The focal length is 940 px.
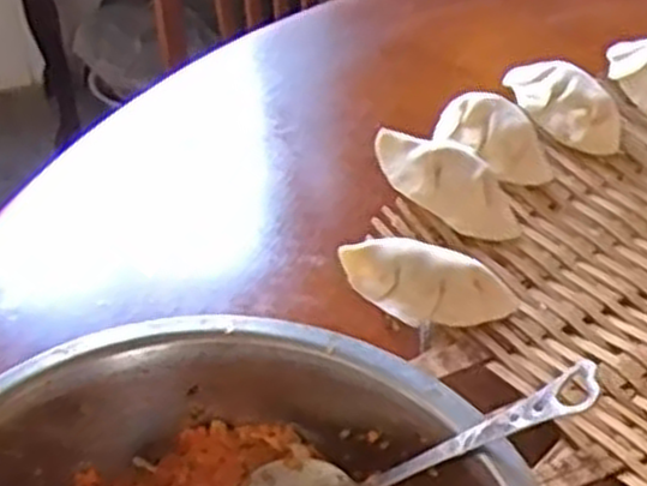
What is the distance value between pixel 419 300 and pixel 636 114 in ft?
0.684

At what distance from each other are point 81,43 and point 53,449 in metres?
1.784

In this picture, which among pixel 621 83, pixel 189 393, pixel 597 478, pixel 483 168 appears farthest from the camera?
pixel 621 83

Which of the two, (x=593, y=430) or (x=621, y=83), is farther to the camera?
(x=621, y=83)

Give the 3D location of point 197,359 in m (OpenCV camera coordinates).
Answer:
(-0.051, 0.047, 0.374)

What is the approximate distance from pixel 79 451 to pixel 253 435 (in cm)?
7.2

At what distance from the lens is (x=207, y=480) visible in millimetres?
374

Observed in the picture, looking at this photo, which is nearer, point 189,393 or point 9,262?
point 189,393

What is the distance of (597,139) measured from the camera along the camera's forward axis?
516mm

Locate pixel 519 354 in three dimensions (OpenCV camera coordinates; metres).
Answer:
(0.083, 0.047, 0.402)

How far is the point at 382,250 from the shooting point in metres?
0.423

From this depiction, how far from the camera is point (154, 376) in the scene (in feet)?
1.233

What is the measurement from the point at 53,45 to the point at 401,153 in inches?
66.12

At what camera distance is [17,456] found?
1.177ft

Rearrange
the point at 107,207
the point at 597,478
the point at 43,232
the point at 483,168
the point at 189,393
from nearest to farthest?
the point at 597,478 < the point at 189,393 < the point at 483,168 < the point at 43,232 < the point at 107,207

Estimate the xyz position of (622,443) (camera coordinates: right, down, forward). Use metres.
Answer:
(0.113, 0.076, 0.362)

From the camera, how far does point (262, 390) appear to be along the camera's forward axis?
0.385m

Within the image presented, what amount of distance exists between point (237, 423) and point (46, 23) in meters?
1.689

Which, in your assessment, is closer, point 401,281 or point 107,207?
point 401,281

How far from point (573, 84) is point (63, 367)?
12.58 inches

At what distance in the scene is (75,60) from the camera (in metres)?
2.030

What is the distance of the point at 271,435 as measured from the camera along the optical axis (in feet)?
1.284

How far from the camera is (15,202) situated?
598mm
